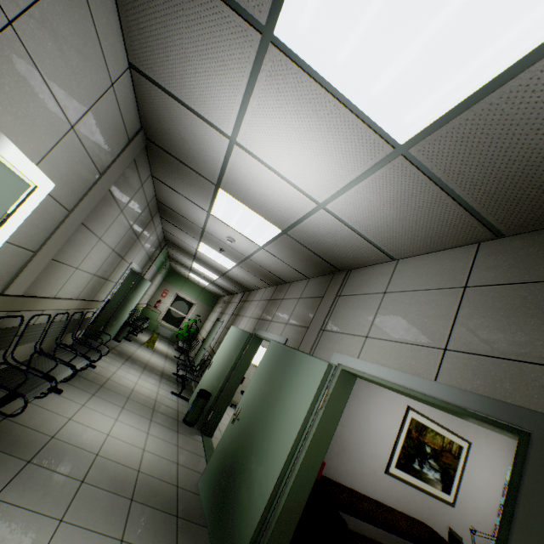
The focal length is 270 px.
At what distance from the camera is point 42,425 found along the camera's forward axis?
3.03m

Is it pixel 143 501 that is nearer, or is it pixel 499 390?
pixel 499 390

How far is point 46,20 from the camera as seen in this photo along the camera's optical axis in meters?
1.45

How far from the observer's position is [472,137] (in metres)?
1.42

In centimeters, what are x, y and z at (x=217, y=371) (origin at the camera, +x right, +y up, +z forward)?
(-121, -219, 602)

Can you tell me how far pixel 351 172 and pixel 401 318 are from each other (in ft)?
4.21

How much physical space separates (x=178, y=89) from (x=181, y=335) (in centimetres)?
1273

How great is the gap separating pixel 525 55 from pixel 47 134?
2691 millimetres

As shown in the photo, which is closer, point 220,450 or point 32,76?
point 32,76

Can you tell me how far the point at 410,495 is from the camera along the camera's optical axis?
3.60 metres

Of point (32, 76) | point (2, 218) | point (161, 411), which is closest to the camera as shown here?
point (32, 76)

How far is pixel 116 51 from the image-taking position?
2020 mm

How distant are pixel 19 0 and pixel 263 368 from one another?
371cm

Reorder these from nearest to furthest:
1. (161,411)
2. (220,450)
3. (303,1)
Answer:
(303,1), (220,450), (161,411)

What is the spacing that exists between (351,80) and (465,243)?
1.50 m

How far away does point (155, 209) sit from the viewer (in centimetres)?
534

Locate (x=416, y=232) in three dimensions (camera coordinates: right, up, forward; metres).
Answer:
(1.21, 0.33, 2.29)

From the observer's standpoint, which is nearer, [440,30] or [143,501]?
[440,30]

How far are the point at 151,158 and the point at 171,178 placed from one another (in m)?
0.36

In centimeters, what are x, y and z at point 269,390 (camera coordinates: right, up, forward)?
(-4, -144, 330)

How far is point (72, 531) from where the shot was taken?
6.82 ft

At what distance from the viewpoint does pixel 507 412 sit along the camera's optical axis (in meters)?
1.33

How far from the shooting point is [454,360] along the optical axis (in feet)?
5.68
